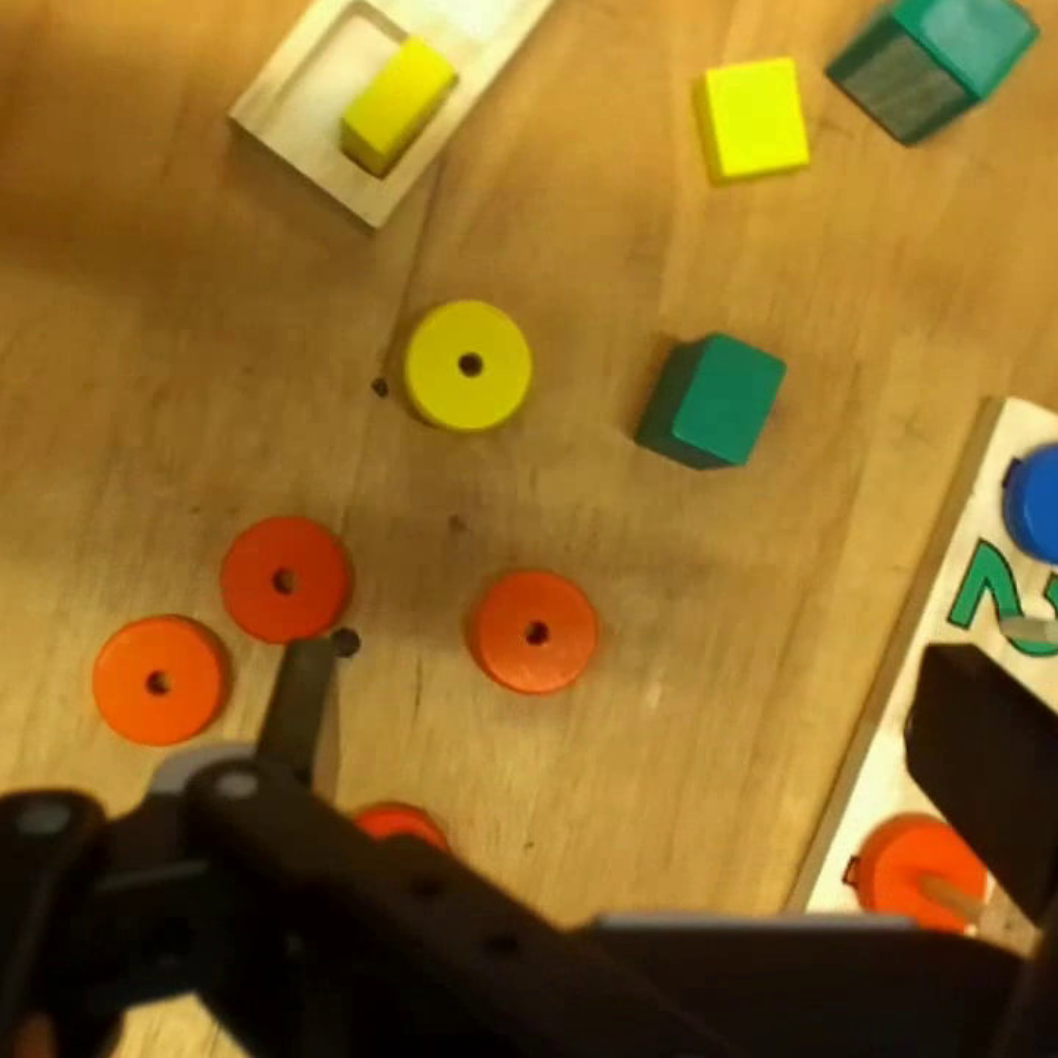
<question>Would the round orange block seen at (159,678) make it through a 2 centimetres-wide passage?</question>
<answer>No.</answer>
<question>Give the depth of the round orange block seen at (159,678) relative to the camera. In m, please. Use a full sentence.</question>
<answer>From the viewpoint of this photo, the round orange block seen at (159,678) is 0.307 metres away.</answer>
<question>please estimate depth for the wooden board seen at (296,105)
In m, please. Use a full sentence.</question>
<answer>Looking through the camera, the wooden board seen at (296,105) is about 0.308 metres away.</answer>
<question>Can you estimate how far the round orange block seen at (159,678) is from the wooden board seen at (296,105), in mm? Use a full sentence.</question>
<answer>The actual distance between the wooden board seen at (296,105) and the round orange block seen at (159,678) is close to 168 millimetres.</answer>
